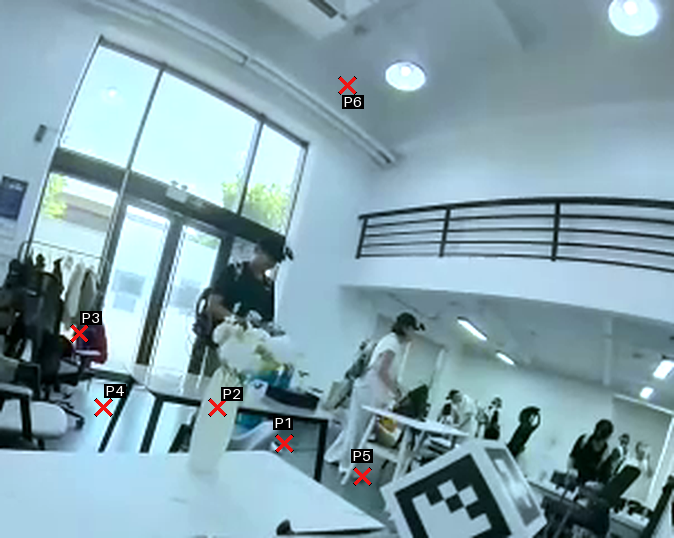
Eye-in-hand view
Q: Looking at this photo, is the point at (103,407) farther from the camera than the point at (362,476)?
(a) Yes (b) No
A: (b) No
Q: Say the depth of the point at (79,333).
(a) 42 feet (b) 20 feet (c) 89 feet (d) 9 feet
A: (d) 9 feet
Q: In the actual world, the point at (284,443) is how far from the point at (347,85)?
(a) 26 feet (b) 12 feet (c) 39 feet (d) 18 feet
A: (d) 18 feet
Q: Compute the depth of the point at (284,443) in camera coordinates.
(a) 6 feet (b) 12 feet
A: (b) 12 feet
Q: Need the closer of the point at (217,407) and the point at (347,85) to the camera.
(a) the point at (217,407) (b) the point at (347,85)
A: (a) the point at (217,407)
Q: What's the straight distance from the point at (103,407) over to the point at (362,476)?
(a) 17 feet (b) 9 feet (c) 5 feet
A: (b) 9 feet
